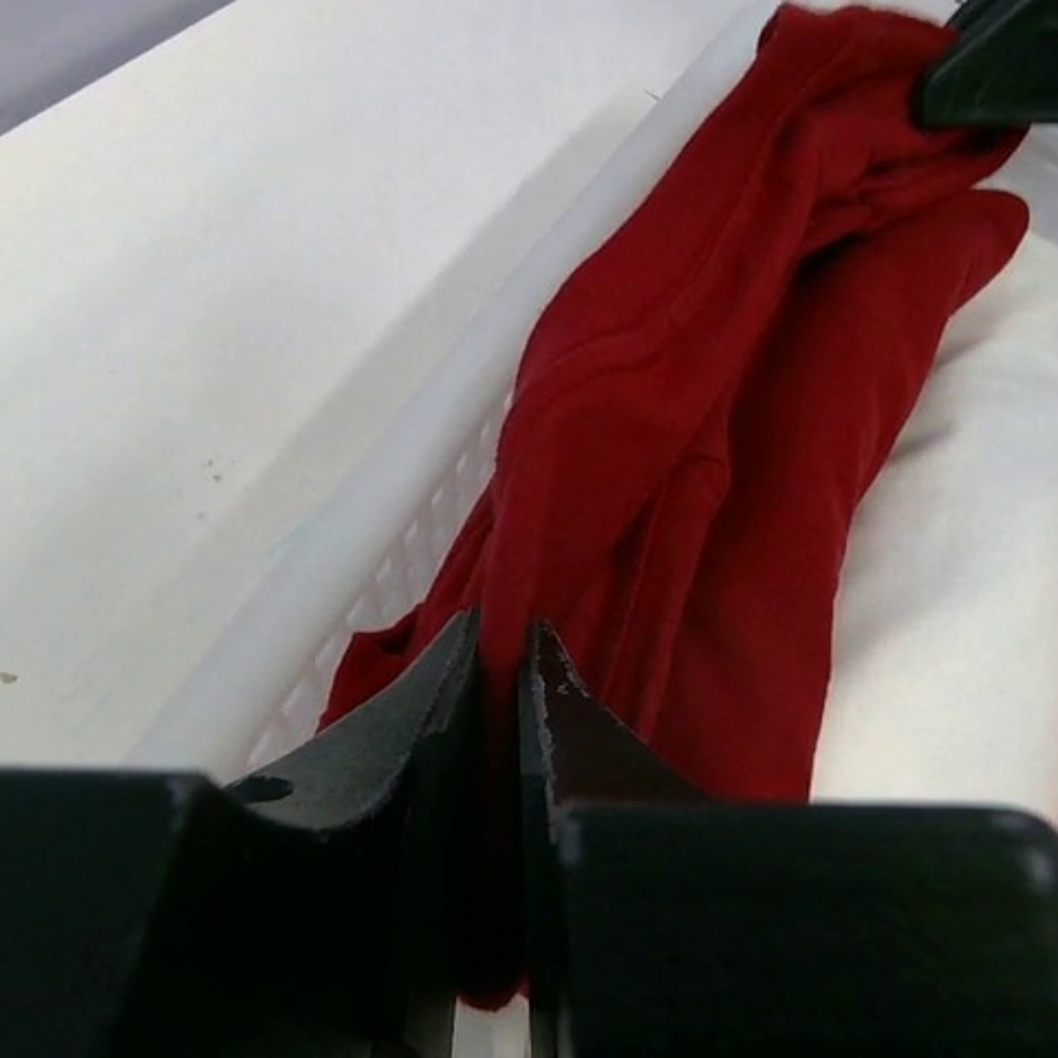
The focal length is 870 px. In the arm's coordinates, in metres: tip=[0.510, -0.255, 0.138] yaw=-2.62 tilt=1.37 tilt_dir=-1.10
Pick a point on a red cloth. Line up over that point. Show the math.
Red cloth: pixel (724, 373)
Going straight down, the gripper lands at: (502, 637)
Offset right in the image ≈ 0.046 m
Offset up in the image ≈ 0.064 m
Image right, in the arm's axes = (cos(yaw), sin(yaw)) = (cos(-2.62), sin(-2.62)) = (-0.867, -0.498)
Image up, in the arm's axes = (-sin(yaw), cos(yaw)) = (0.498, -0.867)
Move = offset right · image right + offset up · image up = 0.046 · (-0.867, -0.498) + 0.064 · (0.498, -0.867) = (-0.008, -0.078) m
Target = tip + move = (0.510, -0.255) + (-0.008, -0.078) = (0.502, -0.333) m
Length of the move = √((-0.008)² + (-0.078)²) = 0.078 m
Lined up already (within 0.02 m)? 0.078 ≥ 0.02, so no
